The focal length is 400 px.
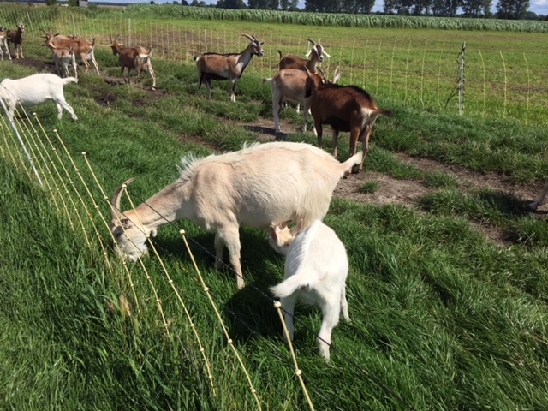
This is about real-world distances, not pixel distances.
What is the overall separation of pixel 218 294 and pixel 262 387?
1.08m

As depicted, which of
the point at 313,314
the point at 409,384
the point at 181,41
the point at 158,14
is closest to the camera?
the point at 409,384

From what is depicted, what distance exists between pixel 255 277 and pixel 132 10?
51.3 m

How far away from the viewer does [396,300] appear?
332cm

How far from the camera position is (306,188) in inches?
152

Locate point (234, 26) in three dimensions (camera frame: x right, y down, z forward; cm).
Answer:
(-441, -1985, 4388)

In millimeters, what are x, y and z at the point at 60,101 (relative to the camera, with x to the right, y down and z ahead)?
(-4866, -2370, 9031)

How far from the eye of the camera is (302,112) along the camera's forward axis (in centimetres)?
1148

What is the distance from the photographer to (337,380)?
253cm

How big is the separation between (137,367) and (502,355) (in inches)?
96.4

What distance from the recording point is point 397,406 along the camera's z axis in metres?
2.24

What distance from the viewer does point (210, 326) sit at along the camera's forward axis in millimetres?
3012

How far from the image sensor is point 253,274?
3.87m

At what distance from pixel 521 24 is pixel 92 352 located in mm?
76680

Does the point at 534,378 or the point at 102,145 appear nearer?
the point at 534,378

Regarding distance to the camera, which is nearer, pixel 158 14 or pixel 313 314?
pixel 313 314

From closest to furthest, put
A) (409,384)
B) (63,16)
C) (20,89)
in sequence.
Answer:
(409,384) → (20,89) → (63,16)

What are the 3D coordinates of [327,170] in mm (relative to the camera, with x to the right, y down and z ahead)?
(539, -349, 3994)

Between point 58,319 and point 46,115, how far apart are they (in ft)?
25.7

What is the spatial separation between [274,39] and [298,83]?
87.0 feet

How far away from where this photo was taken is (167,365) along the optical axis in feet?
7.96

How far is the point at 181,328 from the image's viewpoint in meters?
2.77

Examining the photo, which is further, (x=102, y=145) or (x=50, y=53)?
(x=50, y=53)
